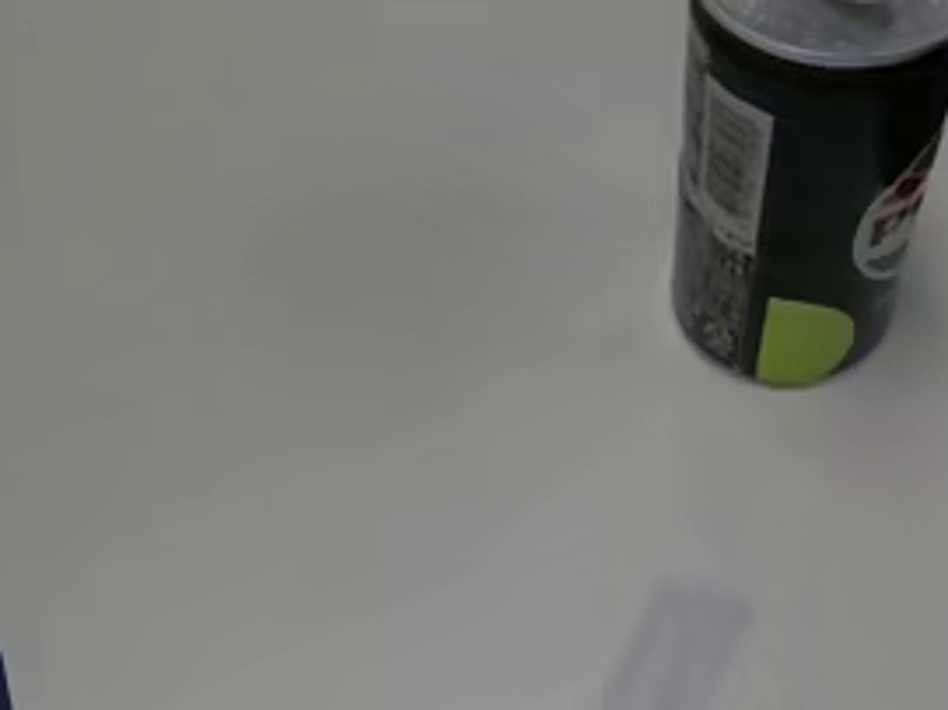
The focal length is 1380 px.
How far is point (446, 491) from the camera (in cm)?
30.6
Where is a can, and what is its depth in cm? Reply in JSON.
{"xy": [823, 57], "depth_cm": 23.6}
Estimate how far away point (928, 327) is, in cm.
32.6
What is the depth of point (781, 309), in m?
0.29
